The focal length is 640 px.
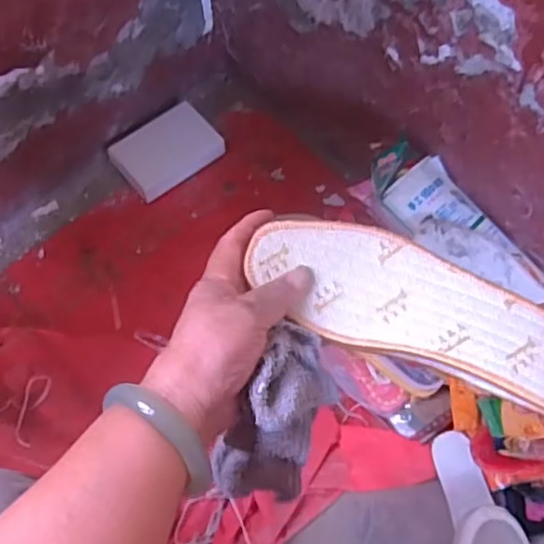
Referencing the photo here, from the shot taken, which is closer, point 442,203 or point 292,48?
point 442,203

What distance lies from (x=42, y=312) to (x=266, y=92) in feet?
1.644

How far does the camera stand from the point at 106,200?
97.9 centimetres

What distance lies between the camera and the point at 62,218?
3.167 feet

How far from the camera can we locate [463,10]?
66.2 cm

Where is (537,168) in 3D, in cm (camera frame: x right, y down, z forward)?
(29.4, -11.5, 72.6)

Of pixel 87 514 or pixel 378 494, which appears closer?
pixel 87 514

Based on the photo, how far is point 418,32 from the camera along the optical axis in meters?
0.722

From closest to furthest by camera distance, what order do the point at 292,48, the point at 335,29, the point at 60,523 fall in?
the point at 60,523
the point at 335,29
the point at 292,48

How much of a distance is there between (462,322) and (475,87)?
1.379 feet

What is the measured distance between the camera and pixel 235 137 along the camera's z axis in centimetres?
102.6

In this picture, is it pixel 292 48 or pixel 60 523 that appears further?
pixel 292 48

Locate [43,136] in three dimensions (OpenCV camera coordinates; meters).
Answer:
(-0.325, -0.192, 0.898)

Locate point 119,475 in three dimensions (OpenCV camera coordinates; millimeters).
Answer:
(-74, 99, 303)

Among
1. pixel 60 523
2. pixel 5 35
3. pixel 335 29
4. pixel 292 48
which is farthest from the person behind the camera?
pixel 292 48

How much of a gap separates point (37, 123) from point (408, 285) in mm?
662

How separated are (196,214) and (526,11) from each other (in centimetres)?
52.7

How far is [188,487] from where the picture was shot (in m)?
0.334

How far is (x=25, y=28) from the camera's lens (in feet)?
2.468

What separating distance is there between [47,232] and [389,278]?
69.5 cm

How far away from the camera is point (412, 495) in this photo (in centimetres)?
78.4

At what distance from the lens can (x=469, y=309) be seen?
38.7 cm

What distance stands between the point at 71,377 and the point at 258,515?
30.6 cm
